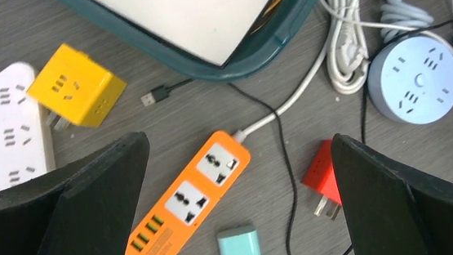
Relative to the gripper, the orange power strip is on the left.
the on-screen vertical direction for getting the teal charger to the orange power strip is up
